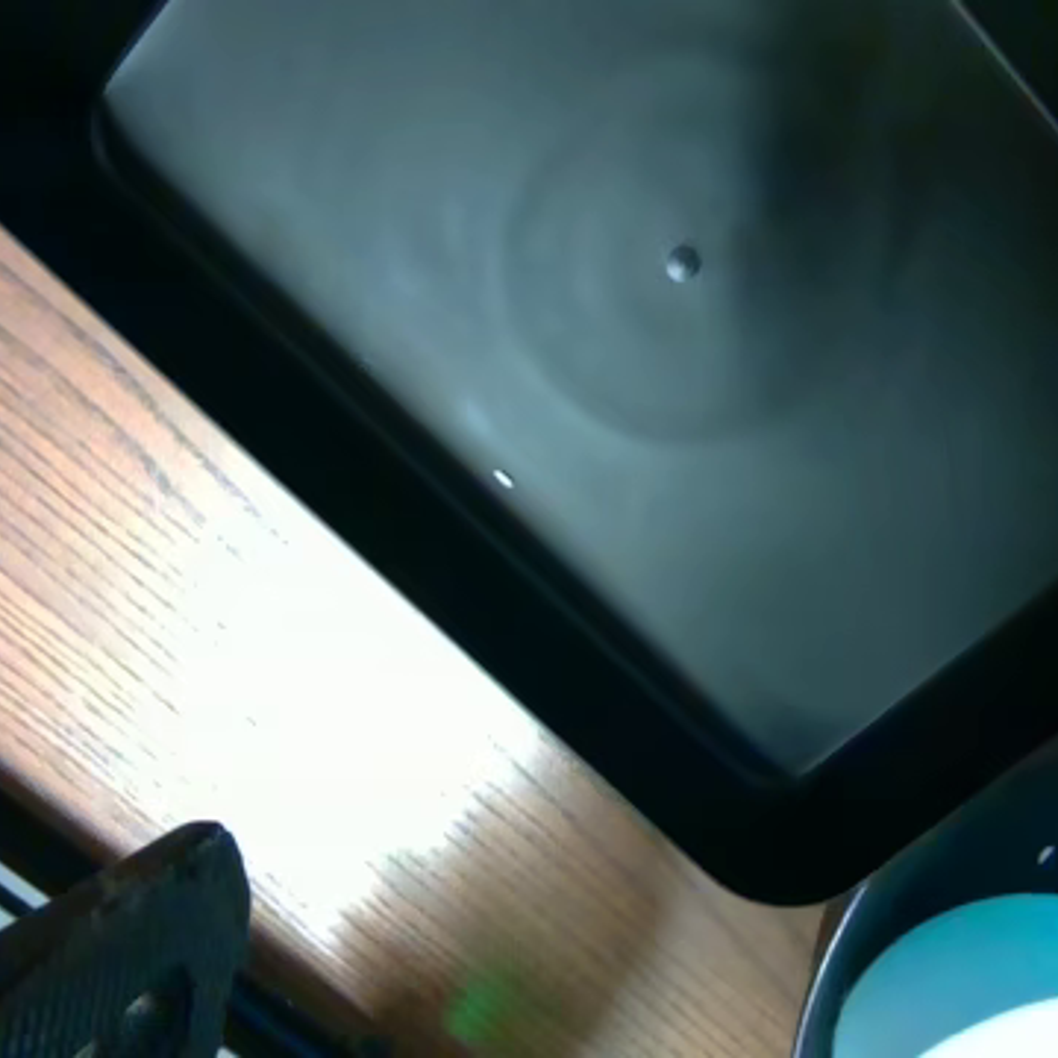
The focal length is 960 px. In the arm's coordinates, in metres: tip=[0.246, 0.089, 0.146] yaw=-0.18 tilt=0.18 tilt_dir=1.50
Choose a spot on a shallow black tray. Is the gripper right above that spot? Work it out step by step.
Shallow black tray: at (971, 401)
Going straight down, the gripper lands at: (672, 493)
Error right in the image ≈ 0.074 m
Error up in the image ≈ 0.026 m
Image right, in the arm's axes = (cos(yaw), sin(yaw)) = (cos(-0.18), sin(-0.18)) = (0.984, -0.179)
Image up, in the arm's axes = (-sin(yaw), cos(yaw)) = (0.179, 0.984)
Move = error right × image right + error up × image up = 0.074 × (0.984, -0.179) + 0.026 × (0.179, 0.984) = (0.077, 0.012) m
New position = tip + move = (0.246, 0.089) + (0.077, 0.012) = (0.323, 0.101) m
Length of the move = √(0.077² + 0.012²) = 0.078 m
Lined up (within 0.02 m)? 0.078 ≥ 0.02, so no
